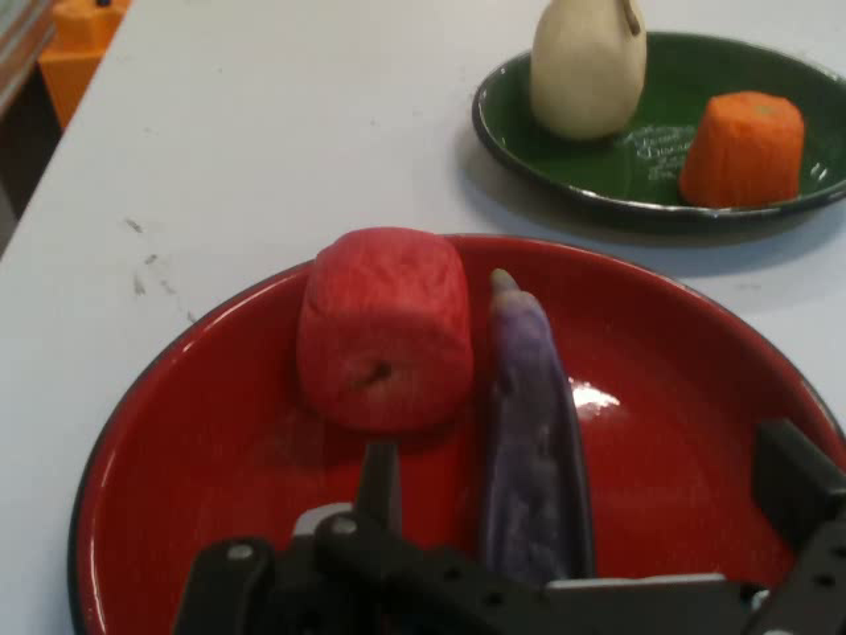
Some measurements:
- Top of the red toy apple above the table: 7 cm.
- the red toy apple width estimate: 6 cm.
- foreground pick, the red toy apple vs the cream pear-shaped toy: The red toy apple.
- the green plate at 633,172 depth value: 45 cm.
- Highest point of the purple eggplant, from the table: 4 cm.
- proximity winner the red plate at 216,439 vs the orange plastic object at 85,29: The red plate.
